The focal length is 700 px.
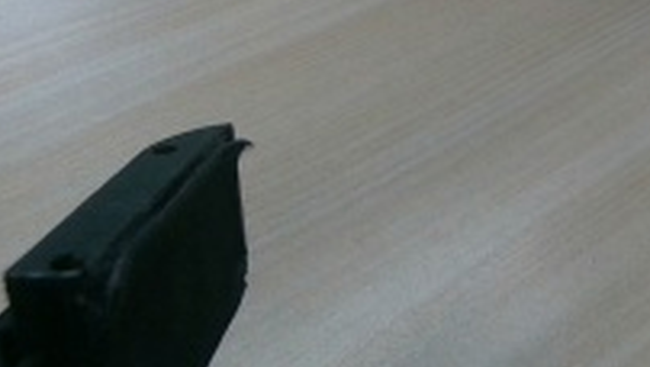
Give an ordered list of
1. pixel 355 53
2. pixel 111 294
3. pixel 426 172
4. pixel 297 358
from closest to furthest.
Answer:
pixel 111 294, pixel 297 358, pixel 426 172, pixel 355 53

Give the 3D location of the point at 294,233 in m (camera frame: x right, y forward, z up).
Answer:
(-0.006, 0.156, -0.010)

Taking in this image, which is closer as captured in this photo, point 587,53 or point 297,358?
point 297,358

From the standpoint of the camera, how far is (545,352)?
0.136m

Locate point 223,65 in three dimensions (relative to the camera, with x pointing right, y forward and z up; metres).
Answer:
(-0.025, 0.186, 0.031)

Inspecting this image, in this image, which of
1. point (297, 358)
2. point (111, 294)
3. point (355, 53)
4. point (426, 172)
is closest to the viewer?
point (111, 294)

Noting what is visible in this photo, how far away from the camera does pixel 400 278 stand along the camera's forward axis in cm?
14.8

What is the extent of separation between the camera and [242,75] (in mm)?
184

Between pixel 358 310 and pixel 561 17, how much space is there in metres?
0.106

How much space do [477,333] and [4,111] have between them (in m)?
0.122

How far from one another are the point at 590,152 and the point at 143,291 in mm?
121

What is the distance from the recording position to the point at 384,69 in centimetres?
18.2

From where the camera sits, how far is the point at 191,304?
0.284ft

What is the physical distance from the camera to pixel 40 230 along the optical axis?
0.526 ft

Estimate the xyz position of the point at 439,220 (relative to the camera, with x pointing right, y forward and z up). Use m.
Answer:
(0.026, 0.155, -0.008)

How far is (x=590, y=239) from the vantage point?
14.9 centimetres

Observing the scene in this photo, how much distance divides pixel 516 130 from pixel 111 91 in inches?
3.95

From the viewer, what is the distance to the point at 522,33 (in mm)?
188

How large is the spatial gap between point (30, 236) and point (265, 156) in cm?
5.0

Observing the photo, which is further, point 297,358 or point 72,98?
point 72,98

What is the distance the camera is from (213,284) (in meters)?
0.092

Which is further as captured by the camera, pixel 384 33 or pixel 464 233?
pixel 384 33

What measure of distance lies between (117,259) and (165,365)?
1.6 cm
